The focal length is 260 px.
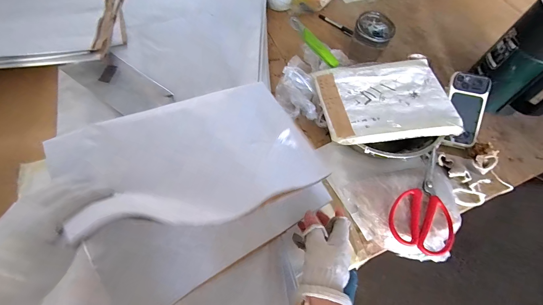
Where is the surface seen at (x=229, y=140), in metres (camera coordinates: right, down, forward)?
(-0.066, -0.019, 0.407)

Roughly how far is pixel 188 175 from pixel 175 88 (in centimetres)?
27.2

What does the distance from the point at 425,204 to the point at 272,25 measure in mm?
552

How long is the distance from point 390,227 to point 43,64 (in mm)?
721

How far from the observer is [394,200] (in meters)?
0.42

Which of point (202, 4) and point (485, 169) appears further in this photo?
point (202, 4)

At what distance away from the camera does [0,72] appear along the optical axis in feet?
1.69

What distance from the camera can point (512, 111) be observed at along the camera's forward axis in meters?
0.56

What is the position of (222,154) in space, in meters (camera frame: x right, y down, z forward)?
(-0.074, 0.003, 0.395)

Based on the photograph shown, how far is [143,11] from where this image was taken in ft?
2.09

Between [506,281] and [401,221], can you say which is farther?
[506,281]

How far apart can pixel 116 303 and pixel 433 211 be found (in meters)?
0.47

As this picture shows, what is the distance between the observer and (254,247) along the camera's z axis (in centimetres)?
40.6

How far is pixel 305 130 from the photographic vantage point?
551 millimetres

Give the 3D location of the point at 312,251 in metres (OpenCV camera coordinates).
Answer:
(0.057, 0.137, 0.363)

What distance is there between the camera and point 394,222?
0.40 metres

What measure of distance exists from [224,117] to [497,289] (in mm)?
1281

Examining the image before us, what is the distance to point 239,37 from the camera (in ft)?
2.02

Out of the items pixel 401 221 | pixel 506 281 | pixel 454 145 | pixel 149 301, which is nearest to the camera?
pixel 149 301

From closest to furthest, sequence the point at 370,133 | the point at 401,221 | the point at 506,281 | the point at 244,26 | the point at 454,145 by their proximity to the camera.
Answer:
the point at 401,221 < the point at 370,133 < the point at 454,145 < the point at 244,26 < the point at 506,281

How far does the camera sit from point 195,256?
0.39 meters

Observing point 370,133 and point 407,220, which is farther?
point 370,133

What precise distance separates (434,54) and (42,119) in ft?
3.07
